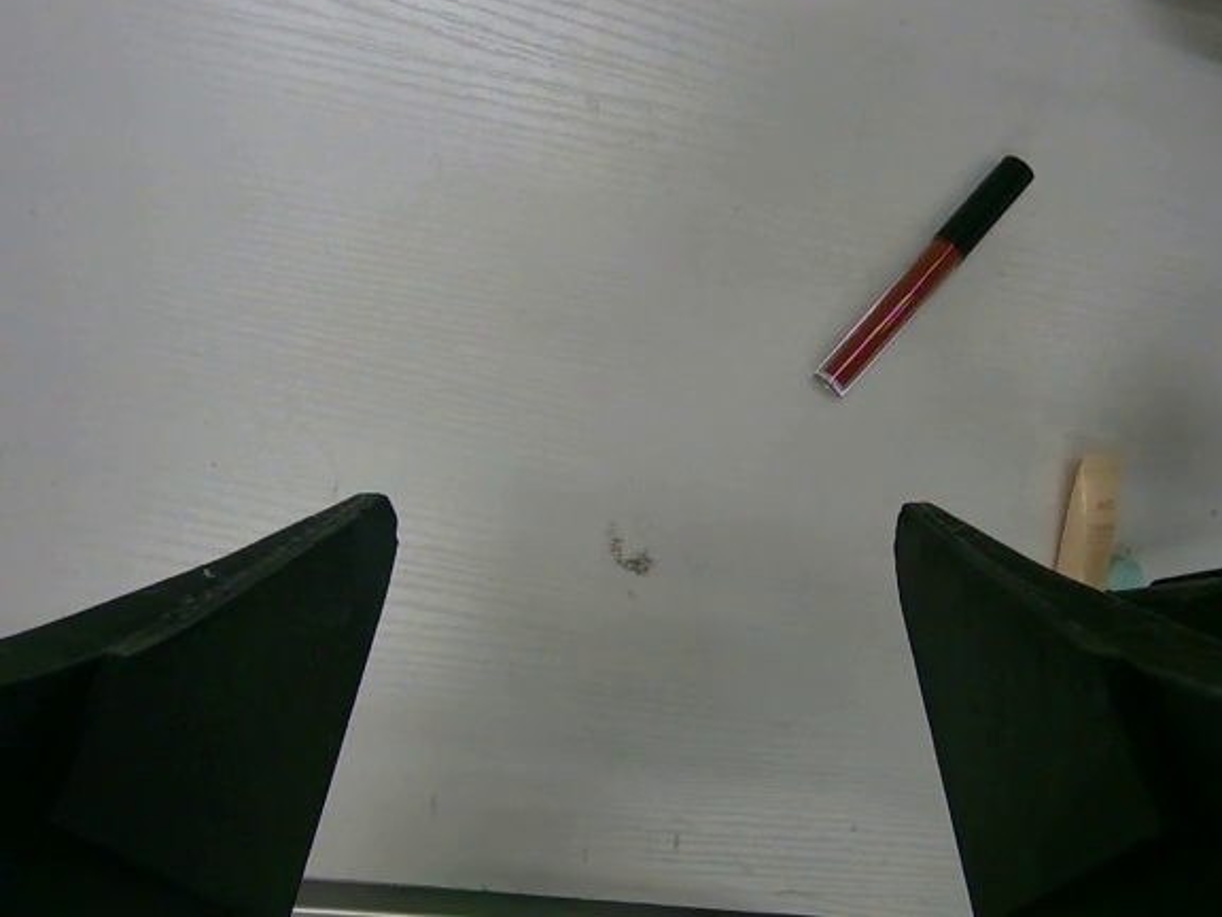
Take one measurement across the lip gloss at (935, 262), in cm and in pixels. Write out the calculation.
Actual size ≈ 10.2 cm
Edges: (828, 385), (1023, 164)
Apparent size = √((1023 − 828)² + (385 − 164)²) = 295 px
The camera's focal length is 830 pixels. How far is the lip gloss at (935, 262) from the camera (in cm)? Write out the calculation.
Distance from the camera = focal length × actual size / apparent size = 830 × 10.2 / 295 = 28.7 cm
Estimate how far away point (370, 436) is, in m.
0.281
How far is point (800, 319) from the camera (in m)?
0.295
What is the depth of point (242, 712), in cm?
9.8
